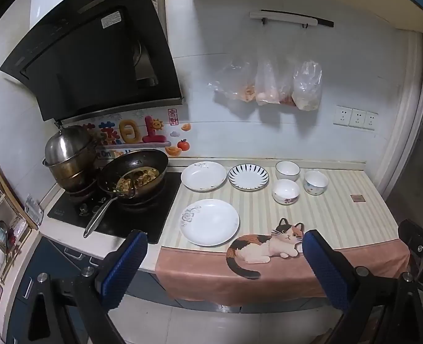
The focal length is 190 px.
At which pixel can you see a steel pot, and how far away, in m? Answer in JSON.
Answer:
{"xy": [67, 157], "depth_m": 0.655}

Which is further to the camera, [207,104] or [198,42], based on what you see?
[207,104]

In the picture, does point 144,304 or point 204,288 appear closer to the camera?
point 204,288

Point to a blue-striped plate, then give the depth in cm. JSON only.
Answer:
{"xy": [249, 177], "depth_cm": 83.3}

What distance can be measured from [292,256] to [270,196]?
27.7 centimetres

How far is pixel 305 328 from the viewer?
764mm

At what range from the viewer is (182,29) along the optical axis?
0.56 m

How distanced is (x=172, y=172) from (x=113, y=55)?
59.2 centimetres

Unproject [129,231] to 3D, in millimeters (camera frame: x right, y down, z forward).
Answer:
(-300, 211, 621)

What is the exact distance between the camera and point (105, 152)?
3.158 ft

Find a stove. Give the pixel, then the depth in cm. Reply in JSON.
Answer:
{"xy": [115, 209], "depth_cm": 70.5}

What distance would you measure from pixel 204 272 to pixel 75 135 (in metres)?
0.78

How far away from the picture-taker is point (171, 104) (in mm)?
684

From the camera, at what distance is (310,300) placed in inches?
27.44

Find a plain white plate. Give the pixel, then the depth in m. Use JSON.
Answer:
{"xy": [203, 175], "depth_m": 0.871}

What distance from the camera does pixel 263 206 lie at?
686 millimetres

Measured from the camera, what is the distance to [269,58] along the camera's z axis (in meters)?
0.54

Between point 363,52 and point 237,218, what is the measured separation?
856 millimetres

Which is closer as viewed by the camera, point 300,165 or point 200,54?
point 200,54

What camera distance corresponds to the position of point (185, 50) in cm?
62.0

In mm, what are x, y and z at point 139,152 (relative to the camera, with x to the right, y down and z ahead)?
(-328, -87, 813)

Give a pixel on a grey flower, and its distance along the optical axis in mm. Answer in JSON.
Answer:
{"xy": [187, 216], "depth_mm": 659}
